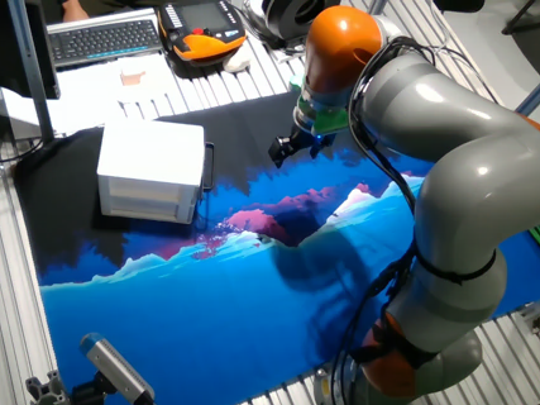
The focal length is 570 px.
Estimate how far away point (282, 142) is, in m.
1.234
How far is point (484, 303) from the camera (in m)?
0.836
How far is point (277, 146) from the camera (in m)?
1.247
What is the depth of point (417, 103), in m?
0.828
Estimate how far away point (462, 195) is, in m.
0.706
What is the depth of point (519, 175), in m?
0.701
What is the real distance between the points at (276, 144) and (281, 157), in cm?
3.8
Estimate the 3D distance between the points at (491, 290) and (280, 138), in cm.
56.3
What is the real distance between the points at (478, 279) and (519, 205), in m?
0.135
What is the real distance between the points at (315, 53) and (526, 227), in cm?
45.8
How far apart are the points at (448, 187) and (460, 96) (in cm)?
17.9
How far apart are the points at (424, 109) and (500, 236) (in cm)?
21.1
